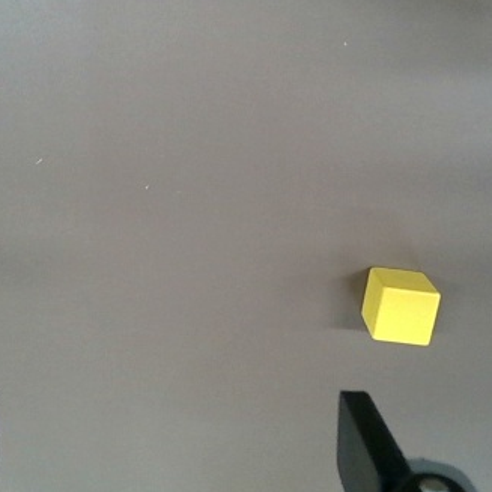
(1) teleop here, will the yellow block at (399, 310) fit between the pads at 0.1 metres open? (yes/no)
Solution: yes
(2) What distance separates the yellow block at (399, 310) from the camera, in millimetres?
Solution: 492 millimetres
